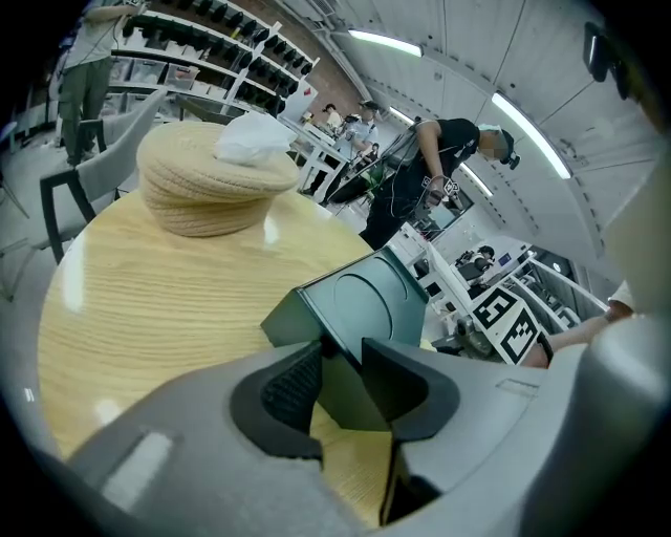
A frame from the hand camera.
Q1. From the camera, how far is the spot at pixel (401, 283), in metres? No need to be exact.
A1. 0.25 metres

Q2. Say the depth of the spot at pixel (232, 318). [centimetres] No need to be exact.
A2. 14 centimetres

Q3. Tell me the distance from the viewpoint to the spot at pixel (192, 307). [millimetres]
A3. 118 millimetres

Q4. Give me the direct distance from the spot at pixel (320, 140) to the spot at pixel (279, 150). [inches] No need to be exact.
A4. 74 inches

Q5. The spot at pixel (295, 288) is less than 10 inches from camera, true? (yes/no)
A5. yes

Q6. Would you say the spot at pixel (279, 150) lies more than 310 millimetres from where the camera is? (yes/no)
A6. no

